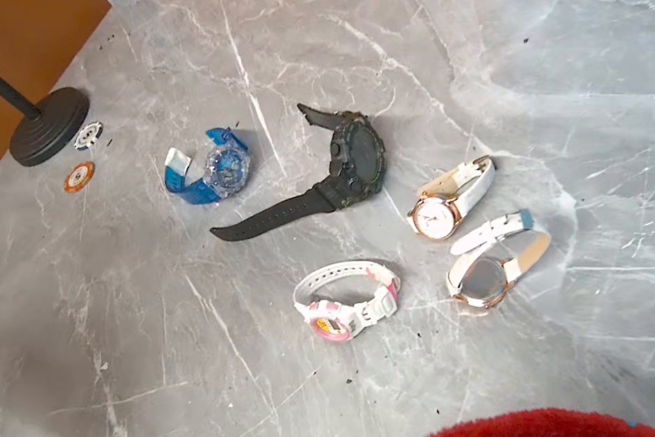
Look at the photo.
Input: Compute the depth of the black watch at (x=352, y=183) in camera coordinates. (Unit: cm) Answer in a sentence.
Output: The camera is separated from the black watch at (x=352, y=183) by 32.2 cm.
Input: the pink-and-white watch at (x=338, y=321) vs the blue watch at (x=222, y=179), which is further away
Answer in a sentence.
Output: Ranking the pink-and-white watch at (x=338, y=321) and the blue watch at (x=222, y=179) by depth, the farther comes out as the blue watch.
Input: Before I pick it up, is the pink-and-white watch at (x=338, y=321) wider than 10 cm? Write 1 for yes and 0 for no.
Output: 0
